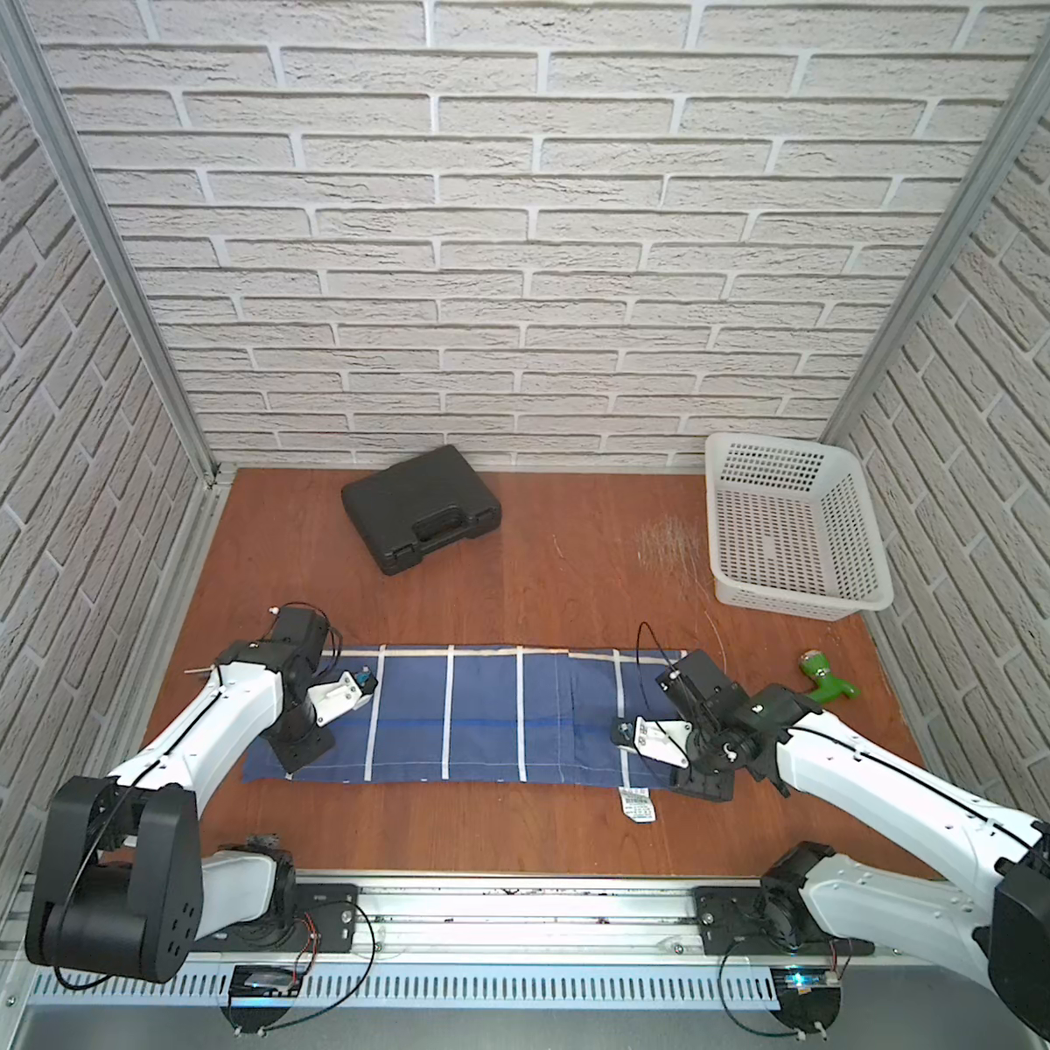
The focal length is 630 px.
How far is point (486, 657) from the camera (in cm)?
95.3
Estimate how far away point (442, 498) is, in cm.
113.6
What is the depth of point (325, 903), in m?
0.761
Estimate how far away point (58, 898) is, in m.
0.417
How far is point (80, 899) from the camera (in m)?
0.417
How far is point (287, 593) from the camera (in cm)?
105.8
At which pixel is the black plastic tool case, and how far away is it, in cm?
(425, 501), 111.5 cm
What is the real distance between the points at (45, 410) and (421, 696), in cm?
62.3
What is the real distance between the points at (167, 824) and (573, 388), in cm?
92.1
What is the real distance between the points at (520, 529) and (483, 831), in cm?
51.2
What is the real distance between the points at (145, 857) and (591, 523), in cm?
88.1
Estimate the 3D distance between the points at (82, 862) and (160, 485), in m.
0.805
